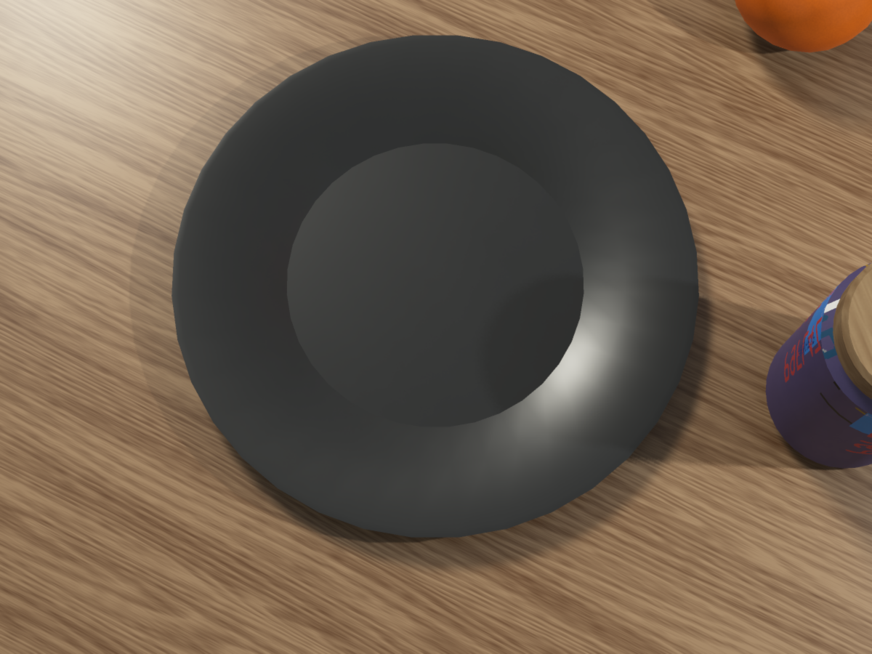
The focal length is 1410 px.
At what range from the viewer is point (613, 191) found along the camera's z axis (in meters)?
0.630

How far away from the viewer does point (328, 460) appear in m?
0.596

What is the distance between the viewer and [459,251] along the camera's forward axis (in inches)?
24.78

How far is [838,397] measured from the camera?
0.524m

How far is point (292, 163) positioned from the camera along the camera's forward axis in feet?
2.081

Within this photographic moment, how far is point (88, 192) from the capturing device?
0.641 meters

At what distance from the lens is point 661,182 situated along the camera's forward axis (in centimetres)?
62.7

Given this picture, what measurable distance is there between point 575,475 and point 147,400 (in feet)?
0.619

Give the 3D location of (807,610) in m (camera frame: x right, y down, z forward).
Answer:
(0.156, 0.119, 0.591)

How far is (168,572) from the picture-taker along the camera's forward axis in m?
0.596

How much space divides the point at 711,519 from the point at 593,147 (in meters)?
0.173

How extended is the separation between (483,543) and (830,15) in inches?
10.74

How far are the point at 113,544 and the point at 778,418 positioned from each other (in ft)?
0.944

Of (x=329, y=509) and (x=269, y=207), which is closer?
(x=329, y=509)

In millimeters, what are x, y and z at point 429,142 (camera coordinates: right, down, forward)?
(-3, -84, 643)

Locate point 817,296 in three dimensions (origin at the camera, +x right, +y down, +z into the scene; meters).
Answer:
(0.170, -0.014, 0.628)

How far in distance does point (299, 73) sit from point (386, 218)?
0.078 meters

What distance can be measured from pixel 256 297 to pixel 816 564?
26.7 centimetres

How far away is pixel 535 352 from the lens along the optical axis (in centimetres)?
61.7
